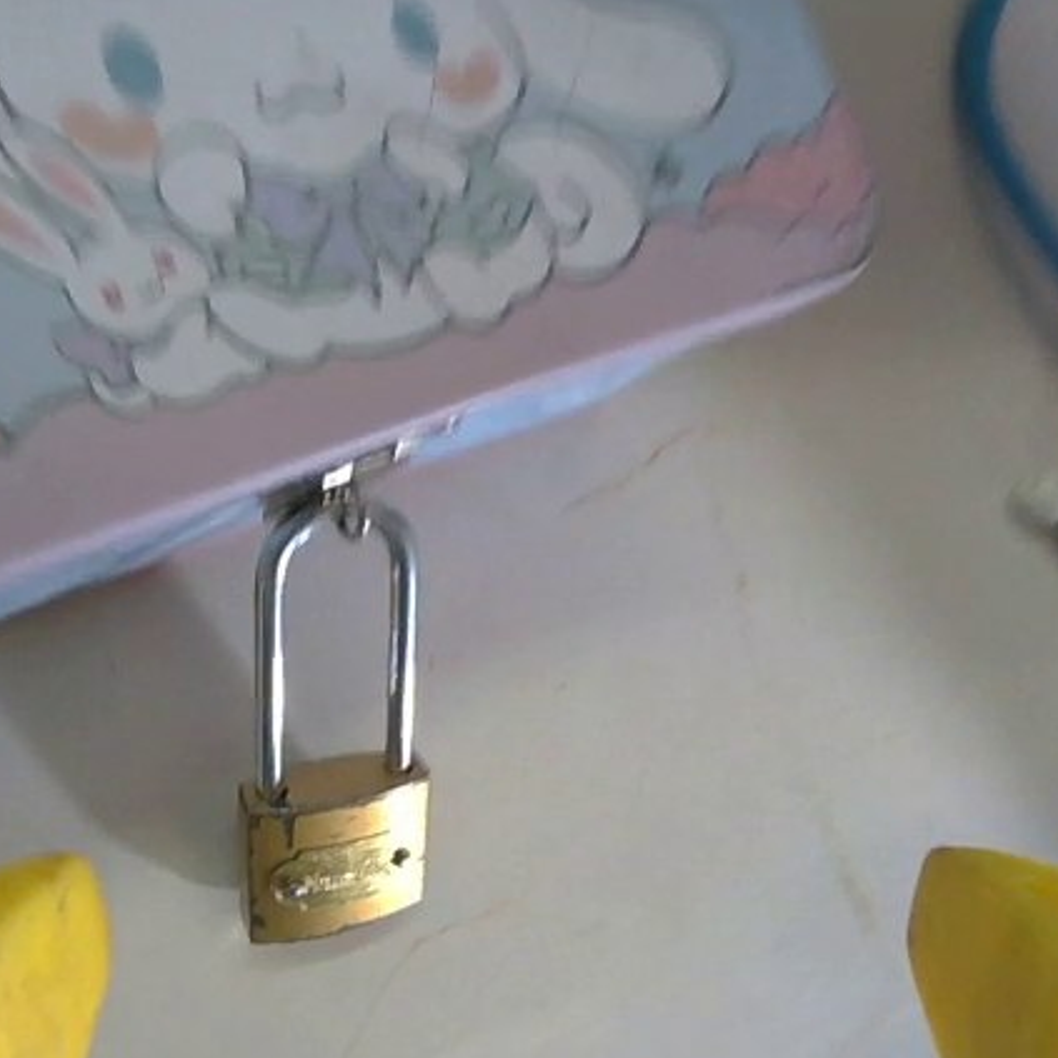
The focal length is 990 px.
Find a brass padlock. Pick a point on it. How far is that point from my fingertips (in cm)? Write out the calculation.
Where the fingertips would meet: pixel (508, 902), depth ~ 9.4 cm
Brass padlock: pixel (331, 826), depth ~ 15.0 cm
Ahead = object depth - fingertip depth = 15.0 - 9.4 = 5.6 cm
Right of the fingertips ~ -2.6 cm
Down from the fingertips ~ 1.0 cm
Distance = sqrt(ahead**2 + right**2 + down**2) = sqrt(5.6**2 + (-2.6)**2 + 1.0**2) = 6.3 cm
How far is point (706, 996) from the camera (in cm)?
19.8
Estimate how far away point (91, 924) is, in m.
0.09
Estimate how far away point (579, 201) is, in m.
0.13
